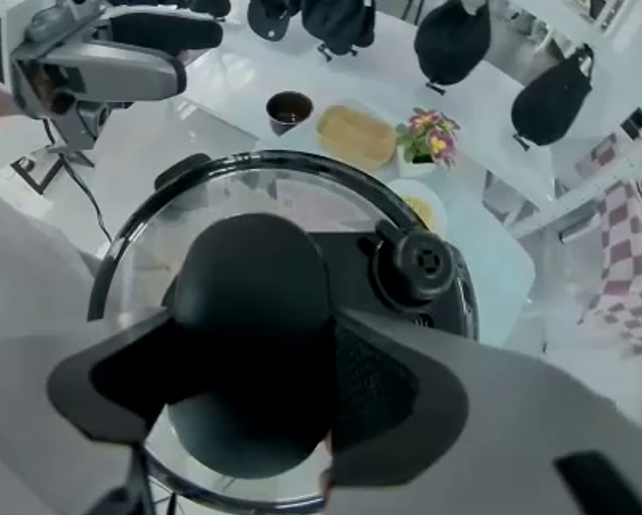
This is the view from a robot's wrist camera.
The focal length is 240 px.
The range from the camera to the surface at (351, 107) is 482 mm.
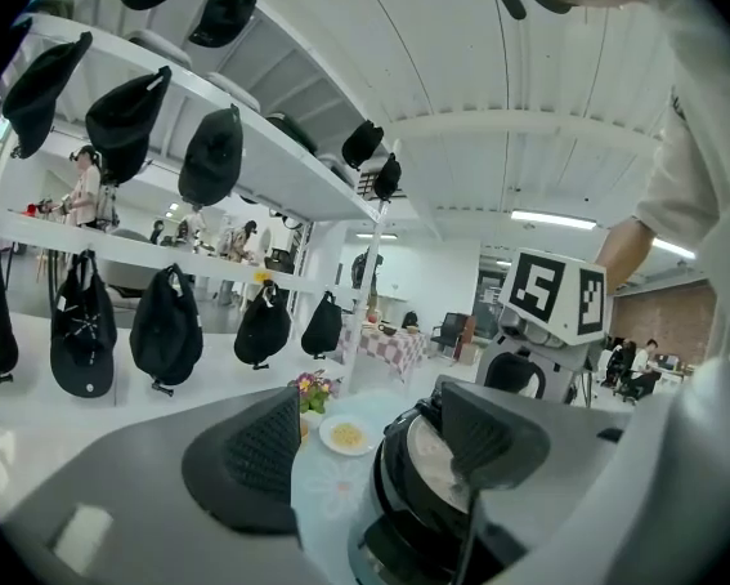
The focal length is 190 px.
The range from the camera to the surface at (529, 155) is 1455 mm.
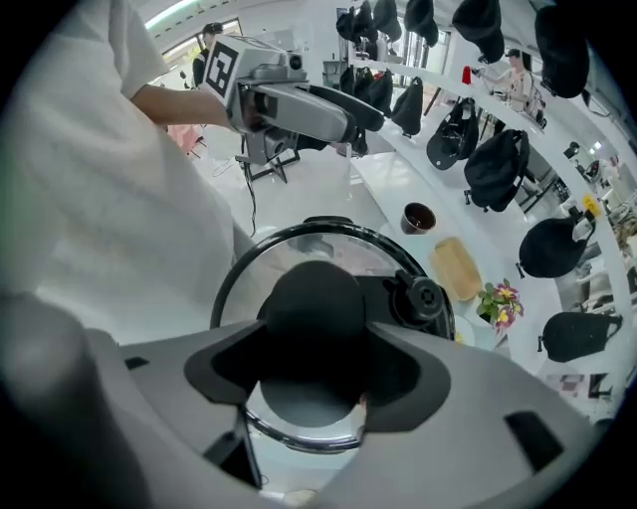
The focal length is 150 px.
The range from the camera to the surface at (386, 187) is 1103 mm.
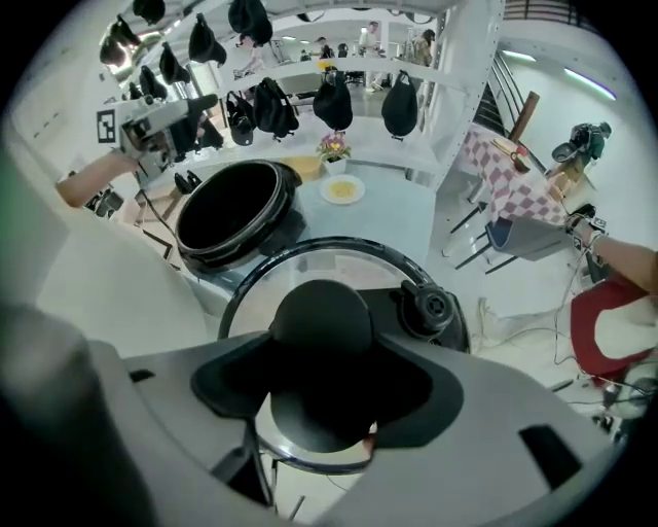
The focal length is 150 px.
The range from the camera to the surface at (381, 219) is 445 mm.
